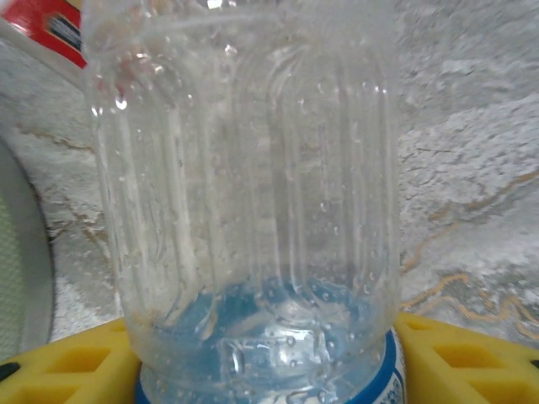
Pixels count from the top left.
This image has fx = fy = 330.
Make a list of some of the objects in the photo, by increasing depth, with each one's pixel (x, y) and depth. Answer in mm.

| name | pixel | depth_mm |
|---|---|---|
| red and white package | [48, 31] | 93 |
| round gray-rimmed object | [26, 273] | 151 |

